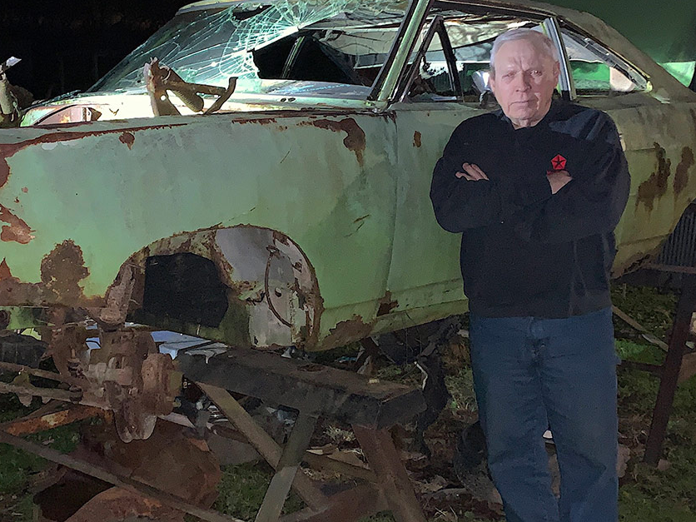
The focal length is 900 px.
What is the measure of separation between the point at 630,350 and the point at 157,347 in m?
4.02

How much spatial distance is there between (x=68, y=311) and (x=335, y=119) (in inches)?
37.0

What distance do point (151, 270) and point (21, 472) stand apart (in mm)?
1575

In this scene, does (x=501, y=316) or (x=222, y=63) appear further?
(x=222, y=63)

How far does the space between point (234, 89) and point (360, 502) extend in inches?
55.5

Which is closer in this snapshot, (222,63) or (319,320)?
(319,320)

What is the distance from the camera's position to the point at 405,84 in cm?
301

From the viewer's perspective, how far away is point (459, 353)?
5442mm

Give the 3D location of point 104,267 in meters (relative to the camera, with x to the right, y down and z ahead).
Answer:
(-0.60, 0.02, 2.18)

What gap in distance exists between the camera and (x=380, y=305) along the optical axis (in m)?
2.81

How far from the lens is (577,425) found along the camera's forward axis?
260 centimetres

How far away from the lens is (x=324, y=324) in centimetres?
265

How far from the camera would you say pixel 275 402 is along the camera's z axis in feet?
8.53

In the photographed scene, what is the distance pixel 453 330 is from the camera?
145 inches

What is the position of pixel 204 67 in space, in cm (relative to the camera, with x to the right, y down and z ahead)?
(-54, -73, 333)

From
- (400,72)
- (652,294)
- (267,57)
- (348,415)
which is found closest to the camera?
(348,415)

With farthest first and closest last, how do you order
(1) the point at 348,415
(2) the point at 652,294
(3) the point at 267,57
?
(2) the point at 652,294 → (3) the point at 267,57 → (1) the point at 348,415

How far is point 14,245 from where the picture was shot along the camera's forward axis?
2.09m

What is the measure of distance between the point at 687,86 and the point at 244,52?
2.44m

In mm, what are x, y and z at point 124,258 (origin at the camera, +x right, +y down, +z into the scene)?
(-556, -6, 2198)

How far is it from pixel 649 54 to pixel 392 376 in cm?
227

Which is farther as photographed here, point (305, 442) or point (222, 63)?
point (222, 63)

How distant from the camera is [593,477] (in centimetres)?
263
